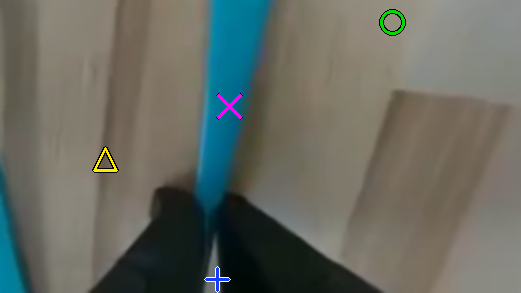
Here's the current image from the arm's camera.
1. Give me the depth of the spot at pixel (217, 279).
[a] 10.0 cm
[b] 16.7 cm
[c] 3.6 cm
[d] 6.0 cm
a
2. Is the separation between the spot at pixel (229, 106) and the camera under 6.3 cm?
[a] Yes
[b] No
b
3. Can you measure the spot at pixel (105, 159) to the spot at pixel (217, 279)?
3.1 cm
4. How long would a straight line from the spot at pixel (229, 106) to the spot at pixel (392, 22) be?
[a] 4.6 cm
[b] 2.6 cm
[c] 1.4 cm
b
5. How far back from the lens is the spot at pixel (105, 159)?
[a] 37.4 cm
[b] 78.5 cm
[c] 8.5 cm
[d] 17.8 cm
c
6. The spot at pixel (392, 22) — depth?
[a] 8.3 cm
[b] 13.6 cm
a
